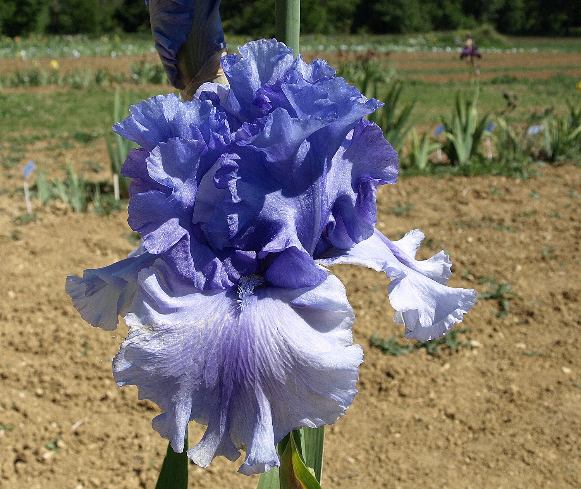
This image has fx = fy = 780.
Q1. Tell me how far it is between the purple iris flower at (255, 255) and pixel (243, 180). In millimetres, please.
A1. roughly 30mm

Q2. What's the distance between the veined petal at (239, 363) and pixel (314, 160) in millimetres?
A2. Looks like 83mm.

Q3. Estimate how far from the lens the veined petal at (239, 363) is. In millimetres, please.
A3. Roughly 295mm.

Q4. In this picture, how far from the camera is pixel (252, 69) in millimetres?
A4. 306mm.

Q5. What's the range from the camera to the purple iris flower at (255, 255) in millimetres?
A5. The purple iris flower at (255, 255) sits about 306mm away.

